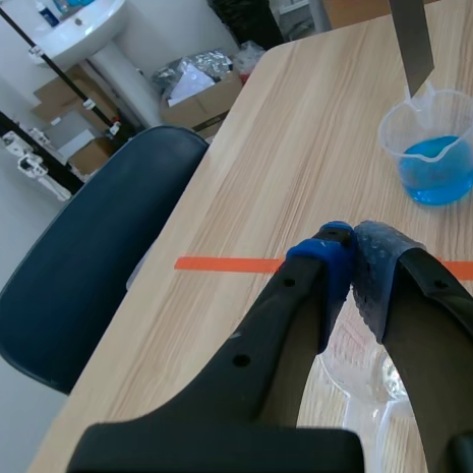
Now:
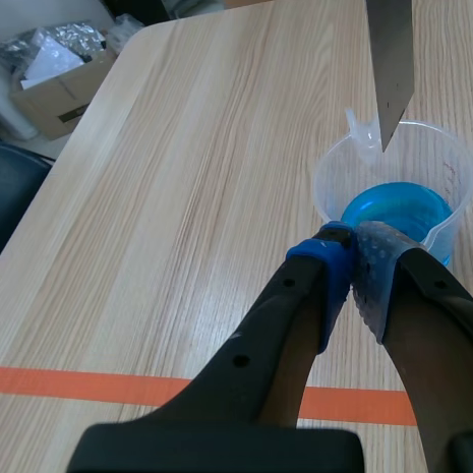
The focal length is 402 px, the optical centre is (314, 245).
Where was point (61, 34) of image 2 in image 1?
[199, 60]
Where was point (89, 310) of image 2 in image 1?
[236, 224]
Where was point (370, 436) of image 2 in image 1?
hidden
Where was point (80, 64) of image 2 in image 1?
[212, 84]
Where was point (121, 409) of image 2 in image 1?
[255, 276]
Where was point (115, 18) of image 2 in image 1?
[240, 45]
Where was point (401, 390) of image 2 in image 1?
hidden
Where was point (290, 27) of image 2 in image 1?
[380, 39]
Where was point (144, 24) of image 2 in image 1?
[264, 48]
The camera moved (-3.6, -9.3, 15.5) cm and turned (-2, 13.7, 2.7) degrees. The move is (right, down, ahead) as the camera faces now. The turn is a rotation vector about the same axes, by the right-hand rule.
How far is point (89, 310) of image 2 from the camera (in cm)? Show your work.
Same point in image 1: (236, 224)
Lens distortion: small
Without the rotation = (236, 224) rotated by (2, -13.7, -2.7) degrees = (128, 214)
Parallax in y = 214 - 310 = -96 px
Pixels from centre = 214 - 245 = -31 px
Depth = (focal length * move down - pixels from centre * move ahead) / parallax = (402 * (-9.3) - (-31) * 15.5) / (-96) = (-3738.6 - (-480.5)) / (-96) = -3258.1 / (-96) = 33.9 cm
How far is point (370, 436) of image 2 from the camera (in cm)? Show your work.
Same point in image 1: hidden, so can't triangulate
Depth ≈ 23.9 cm
